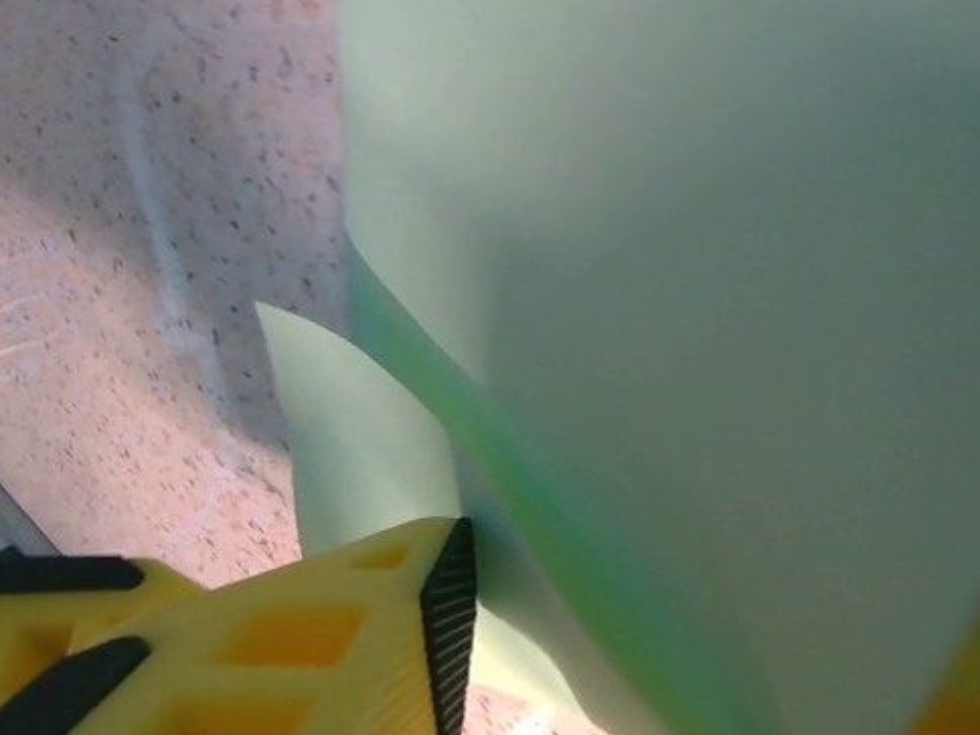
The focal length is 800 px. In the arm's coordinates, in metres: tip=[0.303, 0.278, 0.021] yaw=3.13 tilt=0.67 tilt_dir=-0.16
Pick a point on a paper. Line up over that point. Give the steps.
Paper: pixel (780, 102)
Where the gripper would land: (635, 506)
Error right in the picture ≈ 0.014 m
Error up in the picture ≈ 0.052 m
Picture right, in the arm's axes = (cos(yaw), sin(yaw)) = (cos(3.13), sin(3.13)) = (-1.000, 0.012)
Picture up, in the arm's axes = (-sin(yaw), cos(yaw)) = (-0.012, -1.000)
Move = error right * picture right + error up * picture up = 0.014 * (-1.000, 0.012) + 0.052 * (-0.012, -1.000) = (-0.015, -0.052) m
New position = tip + move = (0.303, 0.278) + (-0.015, -0.052) = (0.288, 0.226) m
Distance to move = sqrt((-0.015)^2 + (-0.052)^2) = 0.054 m
Lined up before moving (within 0.02 m)? 0.054 >= 0.02, so no
